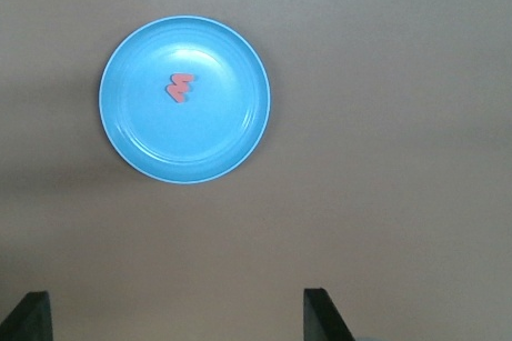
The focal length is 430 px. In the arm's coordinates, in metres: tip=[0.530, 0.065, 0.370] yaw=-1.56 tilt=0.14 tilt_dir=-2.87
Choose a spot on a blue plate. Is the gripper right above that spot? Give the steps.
Blue plate: pixel (186, 96)
Where the gripper would land: (183, 113)
Gap right in the image: about 0.004 m
Gap up in the image: about 0.021 m
Image right, in the arm's axes = (cos(yaw), sin(yaw)) = (cos(-1.56), sin(-1.56)) = (0.011, -1.000)
Image up, in the arm's axes = (-sin(yaw), cos(yaw)) = (1.000, 0.011)
Move = gap right * image right + gap up * image up = 0.004 * (0.011, -1.000) + 0.021 * (1.000, 0.011) = (0.021, -0.004) m
New position = tip + move = (0.530, 0.065) + (0.021, -0.004) = (0.551, 0.061) m
Length of the move = sqrt(0.021^2 + (-0.004)^2) = 0.021 m
Lined up (within 0.02 m)? 0.021 >= 0.02, so no
